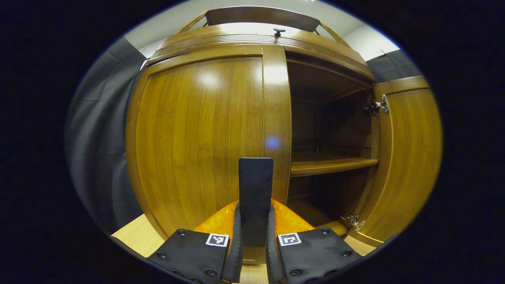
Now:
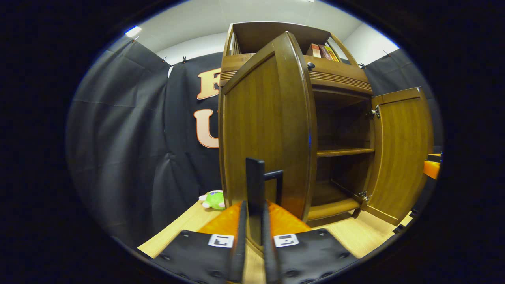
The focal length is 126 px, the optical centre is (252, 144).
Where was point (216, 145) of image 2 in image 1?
hidden
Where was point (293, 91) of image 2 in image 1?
moved
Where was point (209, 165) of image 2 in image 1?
hidden
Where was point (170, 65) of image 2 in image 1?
[147, 57]
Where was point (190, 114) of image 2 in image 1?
hidden
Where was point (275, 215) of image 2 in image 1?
on the gripper
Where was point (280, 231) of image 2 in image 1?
on the gripper
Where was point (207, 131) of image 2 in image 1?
hidden
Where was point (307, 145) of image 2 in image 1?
moved
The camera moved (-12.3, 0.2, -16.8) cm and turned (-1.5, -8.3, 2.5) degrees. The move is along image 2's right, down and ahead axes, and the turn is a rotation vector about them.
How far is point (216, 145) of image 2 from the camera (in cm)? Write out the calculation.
In image 1: hidden, so can't triangulate
Depth by eye ≈ 86.1 cm
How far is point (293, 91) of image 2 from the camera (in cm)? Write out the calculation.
In image 1: it moved, so can't triangulate
Depth by eye ≈ 12.8 cm
